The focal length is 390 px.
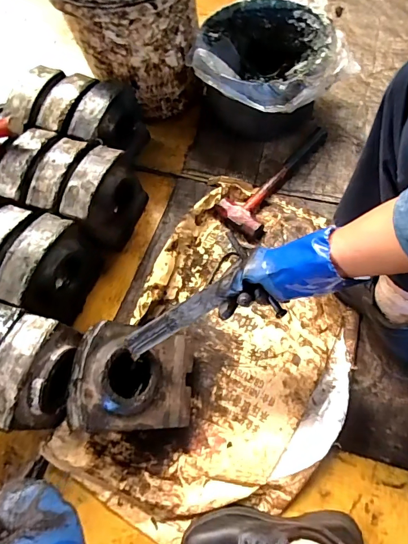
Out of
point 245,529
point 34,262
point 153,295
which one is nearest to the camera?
point 245,529

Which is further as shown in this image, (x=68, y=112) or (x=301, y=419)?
(x=68, y=112)

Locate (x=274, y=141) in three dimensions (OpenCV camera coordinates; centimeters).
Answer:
(17.3, -31.8, 88.8)

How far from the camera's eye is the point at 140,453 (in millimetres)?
702

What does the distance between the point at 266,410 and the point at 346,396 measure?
0.459 feet

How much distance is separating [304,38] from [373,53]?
0.796 feet

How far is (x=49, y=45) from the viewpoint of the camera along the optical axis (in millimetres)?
1062

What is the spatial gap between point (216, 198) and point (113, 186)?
0.703 ft

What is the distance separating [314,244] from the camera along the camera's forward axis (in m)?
0.48

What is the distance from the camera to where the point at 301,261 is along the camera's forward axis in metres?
0.50

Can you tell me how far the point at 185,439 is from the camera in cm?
71.5

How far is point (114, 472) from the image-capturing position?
0.68m

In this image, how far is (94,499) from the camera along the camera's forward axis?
27.60 inches

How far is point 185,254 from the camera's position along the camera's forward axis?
2.721 ft

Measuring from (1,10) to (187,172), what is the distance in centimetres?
79.3

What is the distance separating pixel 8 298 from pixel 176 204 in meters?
0.37

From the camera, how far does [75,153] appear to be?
2.476 ft

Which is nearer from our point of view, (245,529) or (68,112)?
(245,529)

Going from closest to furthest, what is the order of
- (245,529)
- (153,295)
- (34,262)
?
(245,529)
(34,262)
(153,295)

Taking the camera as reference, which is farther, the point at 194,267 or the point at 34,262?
the point at 194,267

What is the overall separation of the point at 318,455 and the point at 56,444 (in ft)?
1.37

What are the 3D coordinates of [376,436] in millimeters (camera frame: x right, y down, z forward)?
(296, 270, 662)

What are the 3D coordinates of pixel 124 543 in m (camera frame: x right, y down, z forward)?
(-0.114, 0.411, 0.680)
